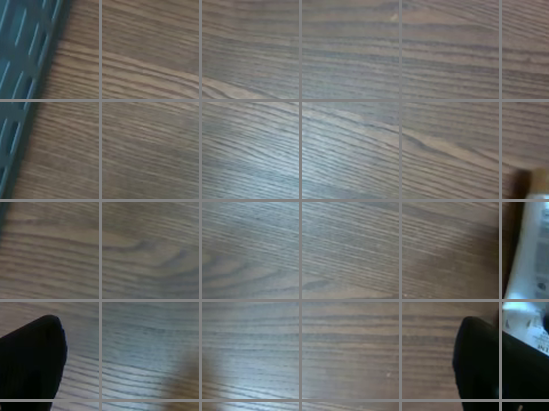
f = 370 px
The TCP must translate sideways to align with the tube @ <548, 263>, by 276 millimetres right.
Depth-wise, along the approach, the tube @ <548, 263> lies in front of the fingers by 215 millimetres.
